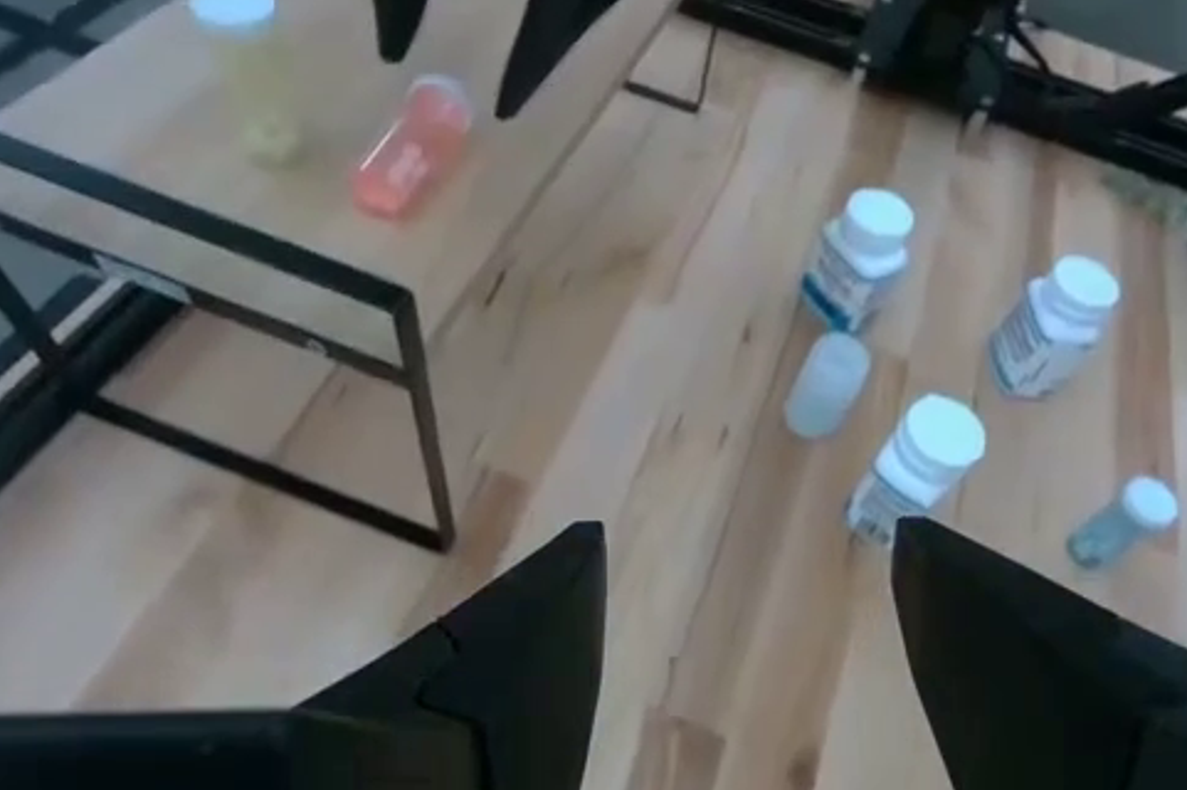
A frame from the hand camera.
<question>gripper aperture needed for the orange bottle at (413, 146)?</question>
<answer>1.2 inches</answer>
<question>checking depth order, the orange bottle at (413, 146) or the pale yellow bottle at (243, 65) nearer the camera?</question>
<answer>the pale yellow bottle</answer>
